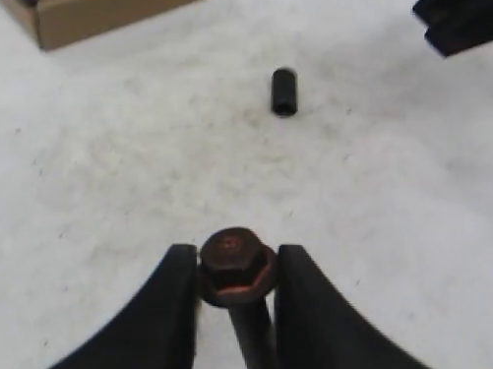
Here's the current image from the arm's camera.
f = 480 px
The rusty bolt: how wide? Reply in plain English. The physical width of the rusty bolt comes out to 17 mm.
